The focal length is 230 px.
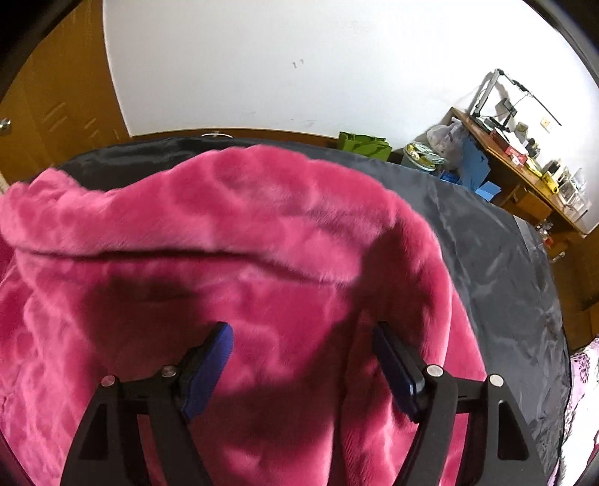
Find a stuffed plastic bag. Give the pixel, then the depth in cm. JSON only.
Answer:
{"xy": [446, 140], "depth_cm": 99.1}

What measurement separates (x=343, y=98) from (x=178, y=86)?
3.134 feet

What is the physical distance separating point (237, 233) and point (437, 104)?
57.91 inches

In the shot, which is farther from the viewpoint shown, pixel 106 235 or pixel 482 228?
pixel 482 228

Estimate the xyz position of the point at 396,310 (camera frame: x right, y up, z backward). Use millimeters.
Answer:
(48, -25, -109)

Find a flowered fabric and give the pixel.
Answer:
(584,374)

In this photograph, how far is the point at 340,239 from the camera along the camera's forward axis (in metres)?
0.118

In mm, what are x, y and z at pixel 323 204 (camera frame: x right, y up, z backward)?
(10, 27, -107)

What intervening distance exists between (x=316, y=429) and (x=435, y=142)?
147.2 centimetres

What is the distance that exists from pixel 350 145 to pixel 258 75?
25.58 inches

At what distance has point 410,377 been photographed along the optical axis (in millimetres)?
69

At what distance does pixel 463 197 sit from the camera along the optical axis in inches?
8.98

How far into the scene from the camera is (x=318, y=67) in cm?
87.3

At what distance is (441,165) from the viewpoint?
1088 millimetres

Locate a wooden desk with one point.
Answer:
[523, 186]

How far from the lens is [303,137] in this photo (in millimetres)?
1292

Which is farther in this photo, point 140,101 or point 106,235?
point 140,101

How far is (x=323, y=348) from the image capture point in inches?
4.62

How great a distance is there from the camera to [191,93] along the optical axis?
967 mm

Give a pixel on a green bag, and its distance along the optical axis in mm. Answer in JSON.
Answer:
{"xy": [362, 143], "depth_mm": 1139}

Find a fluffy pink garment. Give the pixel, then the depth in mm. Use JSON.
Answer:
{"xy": [225, 242], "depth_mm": 108}
